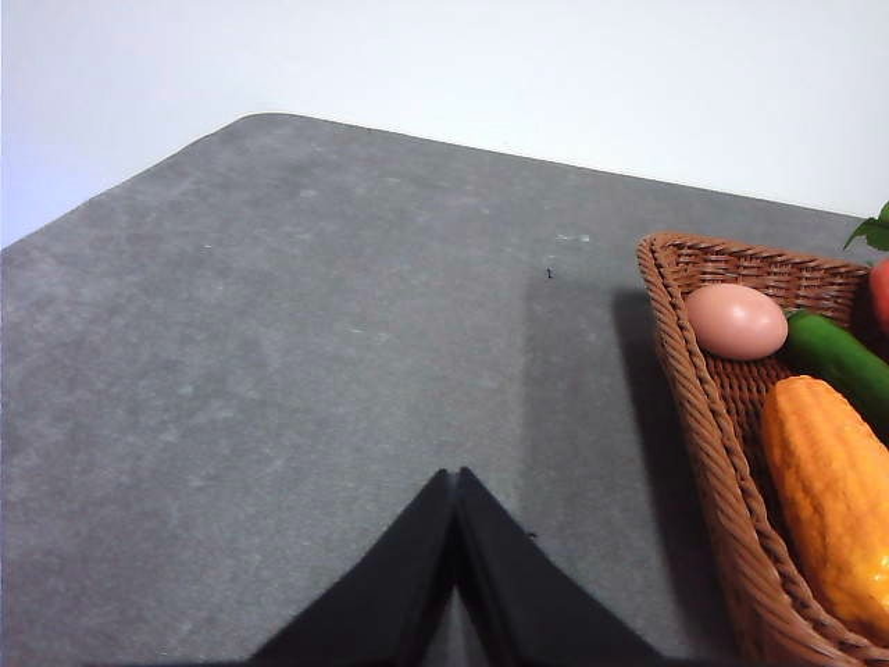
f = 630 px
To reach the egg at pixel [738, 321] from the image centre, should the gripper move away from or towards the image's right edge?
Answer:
Towards
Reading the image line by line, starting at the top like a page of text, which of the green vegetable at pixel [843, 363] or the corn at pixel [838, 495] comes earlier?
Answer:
The green vegetable
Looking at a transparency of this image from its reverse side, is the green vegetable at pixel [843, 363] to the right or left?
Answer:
Left
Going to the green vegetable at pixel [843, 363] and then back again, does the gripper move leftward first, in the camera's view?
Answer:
No
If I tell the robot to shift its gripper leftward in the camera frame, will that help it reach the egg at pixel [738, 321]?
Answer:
No
